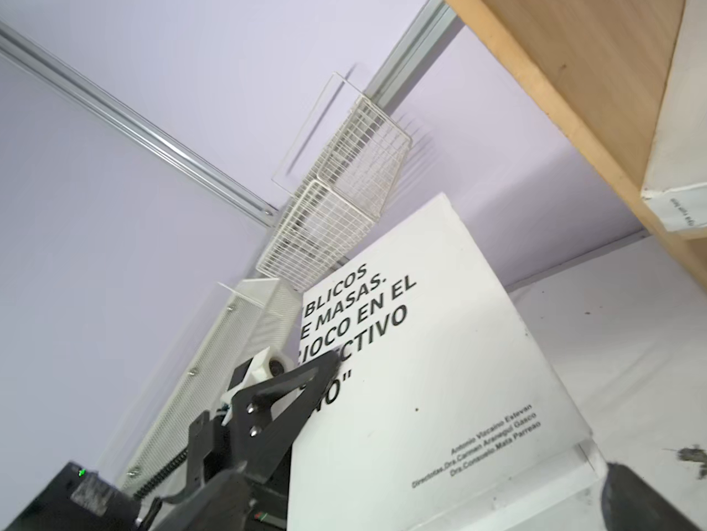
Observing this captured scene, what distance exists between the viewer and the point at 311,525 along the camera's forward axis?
0.197 m

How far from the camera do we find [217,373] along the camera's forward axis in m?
0.644

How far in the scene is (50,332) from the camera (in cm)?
61.1

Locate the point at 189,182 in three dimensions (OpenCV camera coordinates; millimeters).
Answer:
(-294, -144, 762)

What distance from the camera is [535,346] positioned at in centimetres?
16.9

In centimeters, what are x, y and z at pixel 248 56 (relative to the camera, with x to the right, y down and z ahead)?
(-13.5, -26.3, 54.2)

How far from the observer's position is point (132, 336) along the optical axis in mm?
651

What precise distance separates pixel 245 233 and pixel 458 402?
666 mm

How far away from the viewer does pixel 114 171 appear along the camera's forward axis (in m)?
0.713

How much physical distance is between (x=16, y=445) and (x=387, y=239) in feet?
1.872

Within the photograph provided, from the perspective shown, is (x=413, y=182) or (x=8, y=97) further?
(x=8, y=97)

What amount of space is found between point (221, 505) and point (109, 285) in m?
0.664

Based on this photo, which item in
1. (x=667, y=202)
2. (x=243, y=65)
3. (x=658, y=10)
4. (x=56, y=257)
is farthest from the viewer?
(x=56, y=257)

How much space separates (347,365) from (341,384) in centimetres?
1.3

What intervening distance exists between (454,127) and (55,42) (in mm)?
633

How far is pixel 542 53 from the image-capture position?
0.179 meters

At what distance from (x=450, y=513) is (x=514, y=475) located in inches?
1.37

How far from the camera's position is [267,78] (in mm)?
559

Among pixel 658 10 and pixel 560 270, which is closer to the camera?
pixel 658 10

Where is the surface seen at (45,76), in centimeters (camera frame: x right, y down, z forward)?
(-48.3, -28.4, 70.4)

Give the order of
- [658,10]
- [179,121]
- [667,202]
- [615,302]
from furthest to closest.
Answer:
[179,121], [615,302], [658,10], [667,202]

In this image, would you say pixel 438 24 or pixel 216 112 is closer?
pixel 438 24

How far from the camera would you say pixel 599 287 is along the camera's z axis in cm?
48.0
